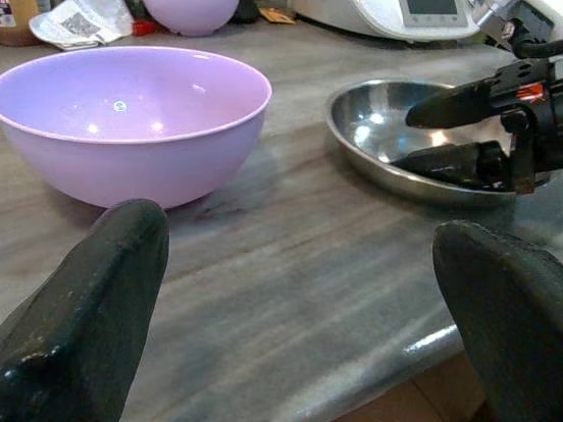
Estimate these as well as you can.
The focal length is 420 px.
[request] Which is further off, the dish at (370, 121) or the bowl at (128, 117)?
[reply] It would be the dish.
